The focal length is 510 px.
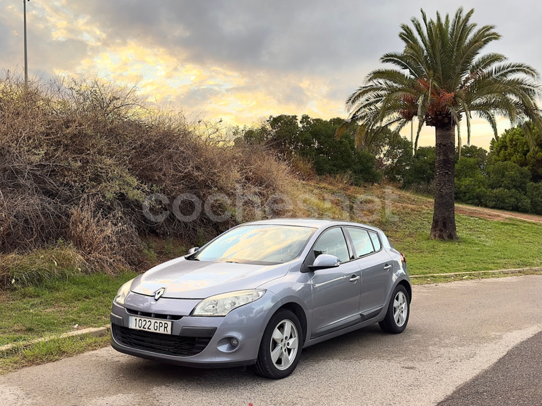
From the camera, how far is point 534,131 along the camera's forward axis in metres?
20.4

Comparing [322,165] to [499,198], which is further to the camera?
[499,198]

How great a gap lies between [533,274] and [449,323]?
9432 mm

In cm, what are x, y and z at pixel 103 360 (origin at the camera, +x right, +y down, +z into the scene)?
(-185, 174, 559)

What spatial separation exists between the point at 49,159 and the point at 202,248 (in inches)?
245

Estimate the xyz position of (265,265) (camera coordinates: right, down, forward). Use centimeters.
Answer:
(-6, 67, 540)

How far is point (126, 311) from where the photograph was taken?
4.96m

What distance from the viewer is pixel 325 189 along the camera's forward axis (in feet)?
91.7

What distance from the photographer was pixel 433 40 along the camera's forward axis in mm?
19875

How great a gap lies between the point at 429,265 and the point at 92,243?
10.3 m

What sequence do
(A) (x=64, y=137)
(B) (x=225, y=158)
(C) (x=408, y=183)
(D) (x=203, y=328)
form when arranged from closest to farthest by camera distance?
1. (D) (x=203, y=328)
2. (A) (x=64, y=137)
3. (B) (x=225, y=158)
4. (C) (x=408, y=183)

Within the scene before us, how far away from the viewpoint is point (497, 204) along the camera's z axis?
136 ft

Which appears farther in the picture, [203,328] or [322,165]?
[322,165]

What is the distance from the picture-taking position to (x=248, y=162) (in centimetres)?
1633

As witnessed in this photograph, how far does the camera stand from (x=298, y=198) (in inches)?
697

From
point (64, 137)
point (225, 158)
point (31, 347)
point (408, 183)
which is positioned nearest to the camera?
point (31, 347)

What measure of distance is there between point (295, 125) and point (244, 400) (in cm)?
2981

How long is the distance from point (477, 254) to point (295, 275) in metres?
16.1

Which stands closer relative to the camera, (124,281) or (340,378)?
(340,378)

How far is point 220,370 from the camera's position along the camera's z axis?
17.1ft

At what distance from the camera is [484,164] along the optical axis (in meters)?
59.8

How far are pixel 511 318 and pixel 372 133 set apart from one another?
13991 millimetres

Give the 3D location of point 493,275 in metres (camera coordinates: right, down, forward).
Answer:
(6.61, 2.14, 15.02)
